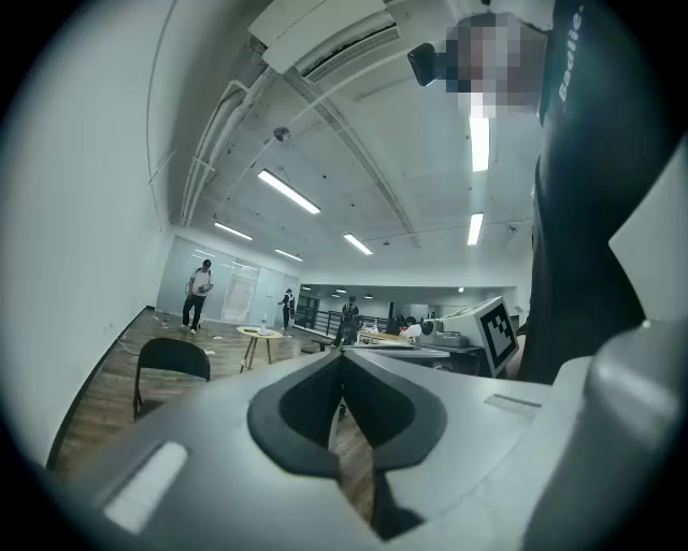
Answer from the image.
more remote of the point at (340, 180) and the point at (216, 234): The point at (216, 234)
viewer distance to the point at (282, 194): 352 centimeters
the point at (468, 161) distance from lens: 176 centimeters
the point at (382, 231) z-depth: 441 centimeters
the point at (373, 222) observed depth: 404 centimeters
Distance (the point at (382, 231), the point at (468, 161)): 280 centimeters
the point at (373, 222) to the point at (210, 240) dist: 493 centimeters
